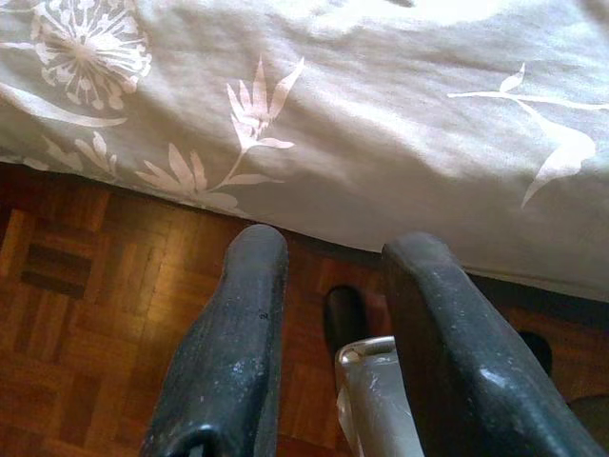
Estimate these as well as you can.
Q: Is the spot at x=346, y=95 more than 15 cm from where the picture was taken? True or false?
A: True.
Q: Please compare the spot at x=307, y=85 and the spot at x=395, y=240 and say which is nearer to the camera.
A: The spot at x=395, y=240.
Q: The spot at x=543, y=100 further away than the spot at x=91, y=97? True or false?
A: False.
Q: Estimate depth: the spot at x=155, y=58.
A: 25.2 cm.
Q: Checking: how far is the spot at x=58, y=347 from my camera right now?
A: 71.3 cm.
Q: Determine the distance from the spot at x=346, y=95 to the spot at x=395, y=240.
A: 16.3 cm.
